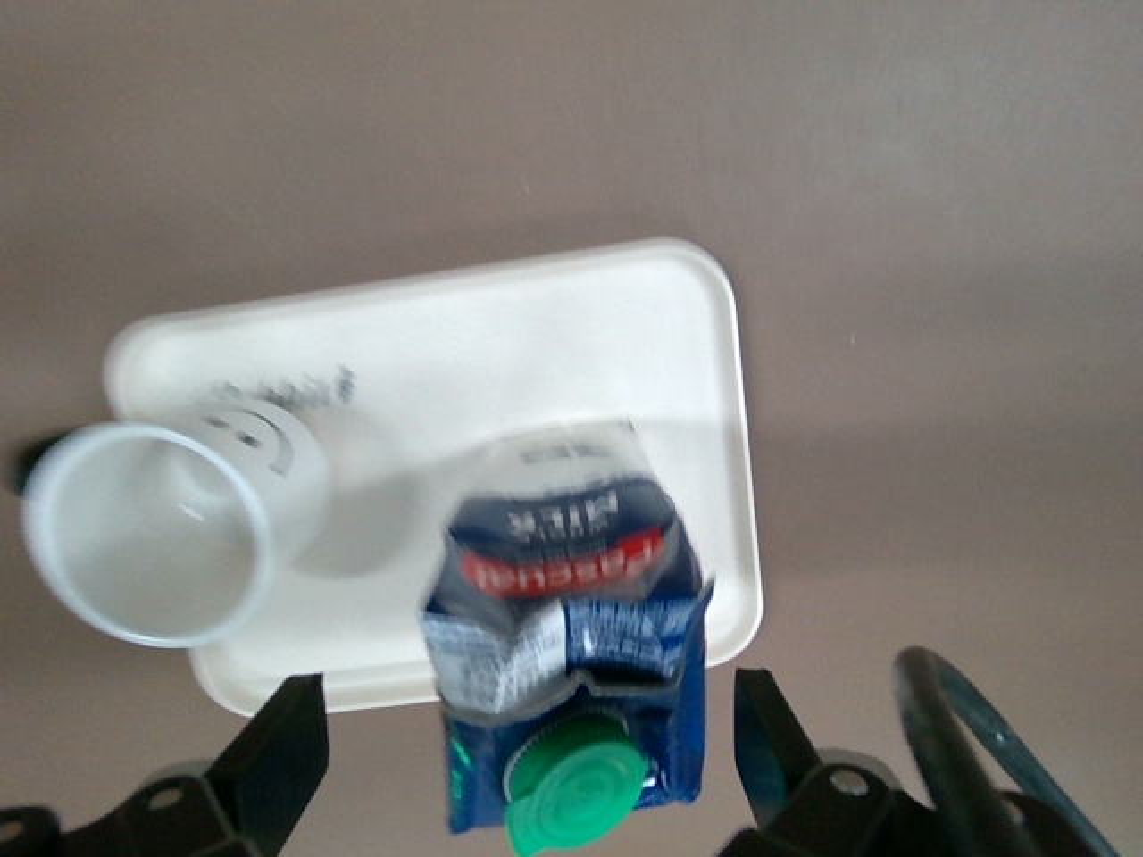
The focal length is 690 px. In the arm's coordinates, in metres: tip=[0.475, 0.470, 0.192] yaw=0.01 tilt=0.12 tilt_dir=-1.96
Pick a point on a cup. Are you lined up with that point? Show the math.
Cup: at (161, 525)
Going straight down, the gripper lands at: (532, 670)
Offset right in the image ≈ -0.182 m
Offset up in the image ≈ -0.014 m, after correcting for the viewing angle (in raw pixels, the point is above the landing spot)
Image right, in the arm's axes = (cos(yaw), sin(yaw)) = (cos(0.01), sin(0.01)) = (1.000, 0.010)
Image up, in the arm's axes = (-sin(yaw), cos(yaw)) = (-0.010, 1.000)
Move = offset right × image right + offset up × image up = -0.182 × (1.000, 0.010) + (-0.014) × (-0.010, 1.000) = (-0.182, -0.016) m
Target = tip + move = (0.475, 0.470) + (-0.182, -0.016) = (0.293, 0.454) m
Distance to move = √((-0.182)² + (-0.016)²) = 0.183 m
Lined up (within 0.02 m)? 0.183 ≥ 0.02, so no
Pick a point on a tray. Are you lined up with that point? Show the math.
Tray: at (406, 374)
Going straight down, the gripper lands at: (532, 670)
Offset right in the image ≈ -0.078 m
Offset up in the image ≈ 0.047 m
Image right, in the arm's axes = (cos(yaw), sin(yaw)) = (cos(0.01), sin(0.01)) = (1.000, 0.010)
Image up, in the arm's axes = (-sin(yaw), cos(yaw)) = (-0.010, 1.000)
Move = offset right × image right + offset up × image up = -0.078 × (1.000, 0.010) + 0.047 × (-0.010, 1.000) = (-0.078, 0.046) m
Target = tip + move = (0.475, 0.470) + (-0.078, 0.046) = (0.397, 0.516) m
Distance to move = √((-0.078)² + 0.046²) = 0.091 m
Lined up (within 0.02 m)? 0.091 ≥ 0.02, so no
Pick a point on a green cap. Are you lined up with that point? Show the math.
Green cap: at (574, 784)
Going straight down, the gripper lands at: (532, 670)
Offset right in the image ≈ 0.011 m
Offset up in the image ≈ -0.024 m
Image right, in the arm's axes = (cos(yaw), sin(yaw)) = (cos(0.01), sin(0.01)) = (1.000, 0.010)
Image up, in the arm's axes = (-sin(yaw), cos(yaw)) = (-0.010, 1.000)
Move = offset right × image right + offset up × image up = 0.011 × (1.000, 0.010) + (-0.024) × (-0.010, 1.000) = (0.011, -0.024) m
Target = tip + move = (0.475, 0.470) + (0.011, -0.024) = (0.486, 0.446) m
Distance to move = √(0.011² + (-0.024)²) = 0.026 m
Lined up (within 0.02 m)? 0.026 ≥ 0.02, so no
